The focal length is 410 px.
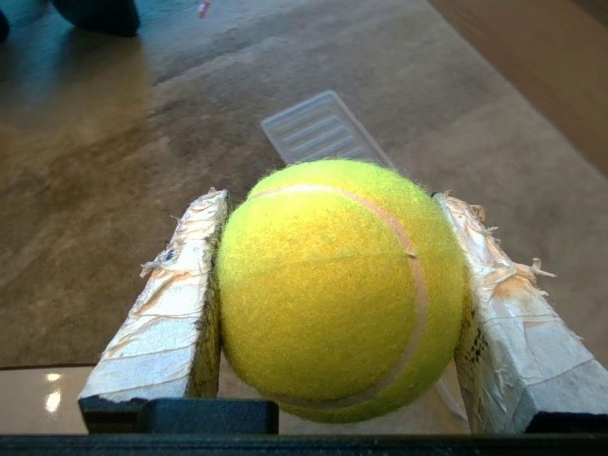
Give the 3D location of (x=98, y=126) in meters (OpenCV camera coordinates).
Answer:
(-0.470, -0.232, 0.913)

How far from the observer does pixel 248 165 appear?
845 mm

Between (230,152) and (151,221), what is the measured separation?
21.6 centimetres

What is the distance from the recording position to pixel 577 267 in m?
0.719

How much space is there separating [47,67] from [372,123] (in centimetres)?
82.5

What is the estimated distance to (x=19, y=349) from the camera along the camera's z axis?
698mm

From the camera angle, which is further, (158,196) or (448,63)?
(448,63)

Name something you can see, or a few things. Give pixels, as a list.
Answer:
- fuzzy yellow-green tennis ball (339,285)

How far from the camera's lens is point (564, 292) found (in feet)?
2.300

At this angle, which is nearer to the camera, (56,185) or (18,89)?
(56,185)

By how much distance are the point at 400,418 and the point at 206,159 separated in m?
0.609

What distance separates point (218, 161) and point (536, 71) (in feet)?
2.453

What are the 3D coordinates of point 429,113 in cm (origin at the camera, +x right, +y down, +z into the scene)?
(27.0, -24.9, 88.5)

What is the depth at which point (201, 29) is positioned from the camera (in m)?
1.042

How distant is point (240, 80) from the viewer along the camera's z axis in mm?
953

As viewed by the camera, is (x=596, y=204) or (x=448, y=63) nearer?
(x=596, y=204)

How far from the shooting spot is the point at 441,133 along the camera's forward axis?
859mm

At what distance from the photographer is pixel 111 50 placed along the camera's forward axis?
1022mm
